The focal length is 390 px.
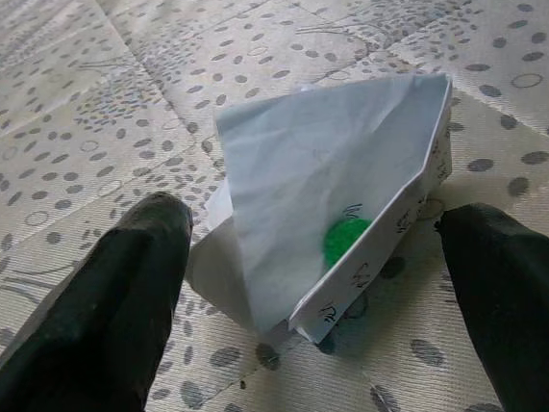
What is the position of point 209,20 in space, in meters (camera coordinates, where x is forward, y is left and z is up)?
(0.239, 0.040, 0.114)

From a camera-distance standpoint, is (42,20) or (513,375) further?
(42,20)

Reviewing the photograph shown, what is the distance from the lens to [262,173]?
0.330 ft

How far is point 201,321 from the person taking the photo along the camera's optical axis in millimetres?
116

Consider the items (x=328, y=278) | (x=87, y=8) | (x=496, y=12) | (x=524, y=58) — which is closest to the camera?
(x=328, y=278)

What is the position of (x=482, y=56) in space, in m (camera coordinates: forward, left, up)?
(0.155, -0.085, 0.061)

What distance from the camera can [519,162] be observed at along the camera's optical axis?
0.394 feet

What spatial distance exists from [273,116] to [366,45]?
106 millimetres

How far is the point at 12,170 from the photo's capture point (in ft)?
0.619

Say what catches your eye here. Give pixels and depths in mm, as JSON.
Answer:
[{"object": "spotted mattress", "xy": [92, 116], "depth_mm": 201}]

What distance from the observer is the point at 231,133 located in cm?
10.1

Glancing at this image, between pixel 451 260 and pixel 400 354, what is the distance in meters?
0.027

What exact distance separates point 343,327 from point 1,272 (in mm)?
126

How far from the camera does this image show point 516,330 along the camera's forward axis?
0.067 m

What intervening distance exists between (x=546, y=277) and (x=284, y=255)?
0.190 ft

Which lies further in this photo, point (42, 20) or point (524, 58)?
point (42, 20)

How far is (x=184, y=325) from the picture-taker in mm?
117

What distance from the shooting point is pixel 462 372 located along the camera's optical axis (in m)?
0.091
